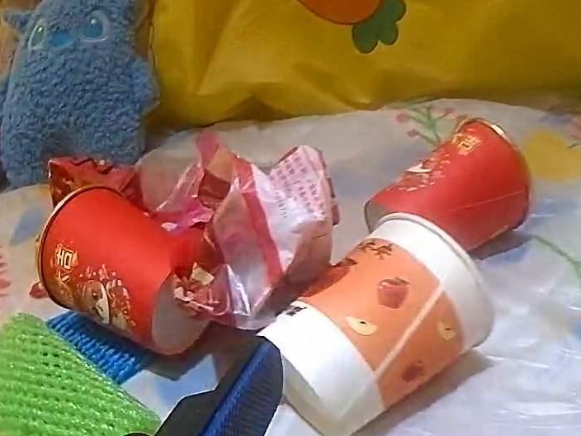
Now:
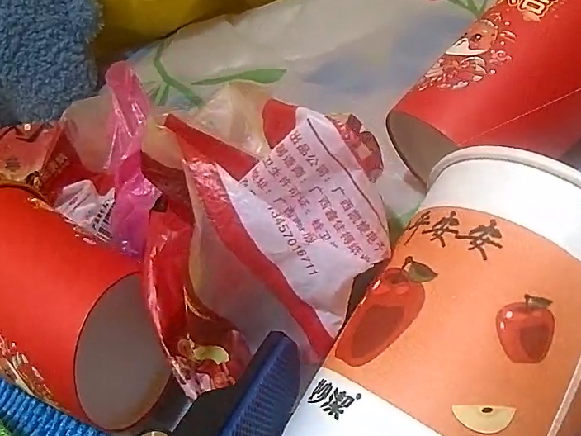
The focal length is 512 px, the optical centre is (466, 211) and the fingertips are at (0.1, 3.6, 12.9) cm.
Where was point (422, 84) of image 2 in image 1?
[389, 187]
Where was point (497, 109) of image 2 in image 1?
[430, 206]
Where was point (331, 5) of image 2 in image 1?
[337, 128]
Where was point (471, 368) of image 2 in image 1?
[362, 305]
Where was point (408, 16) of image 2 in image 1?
[391, 145]
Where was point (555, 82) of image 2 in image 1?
[471, 195]
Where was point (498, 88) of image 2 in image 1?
[434, 194]
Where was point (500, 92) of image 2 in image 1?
[434, 197]
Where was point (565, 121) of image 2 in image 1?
[479, 224]
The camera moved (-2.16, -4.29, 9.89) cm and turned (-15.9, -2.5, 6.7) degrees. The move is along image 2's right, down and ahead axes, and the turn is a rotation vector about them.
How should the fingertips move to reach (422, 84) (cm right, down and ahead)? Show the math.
Same point in image 1: (389, 187)
Lens distortion: small
Corrected for the turn = (389, 187) rotated by (15.9, 2.5, -6.7) degrees = (397, 48)
Shift in y = 48 − 84 = -36 px
Pixels from centre = 48 − 211 = -163 px
Depth = (focal length × move down − pixels from centre × move ahead) ÷ shift = (512 × (-4.29) − (-163) × 9.89) ÷ (-36) = (-2196.48 − (-1612.07)) ÷ (-36) = -584.41 ÷ (-36) = 16.2 cm
Right of the camera = (x − centre x) × depth ÷ focal length = (422 − 466) × 16.2 ÷ 512 = -1.4 cm
Down from the camera = (y − centre y) × depth ÷ focal length = (84 − 211) × 16.2 ÷ 512 = -4.0 cm
From the fingertips = (right, down, depth) − fingertips = (-1.4, -4.0, 16.2) − (0.1, 3.6, 12.9) = (-1.5, -7.6, 3.3) cm
Is that point where the fingertips would close? no
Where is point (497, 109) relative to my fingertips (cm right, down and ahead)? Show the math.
Same point in image 1: (430, 206)
Lens distortion: small
Corrected for the turn = (430, 206) rotated by (15.9, 2.5, -6.7) degrees = (443, 63)
Shift in x = 443 − 497 = -54 px
Pixels from centre = 443 − 466 = -23 px
Depth = (focal length × move right − pixels from centre × move ahead) ÷ shift = (512 × (-2.16) − (-23) × 9.89) ÷ (-54) = (-1105.92 − (-227.47)) ÷ (-54) = -878.45 ÷ (-54) = 16.3 cm
Right of the camera = (x − centre x) × depth ÷ focal length = (497 − 466) × 16.3 ÷ 512 = 1.0 cm
Down from the camera = (y − centre y) × depth ÷ focal length = (109 − 211) × 16.3 ÷ 512 = -3.2 cm
From the fingertips = (right, down, depth) − fingertips = (1.0, -3.2, 16.3) − (0.1, 3.6, 12.9) = (0.9, -6.8, 3.4) cm
Is that point where the fingertips would close? no
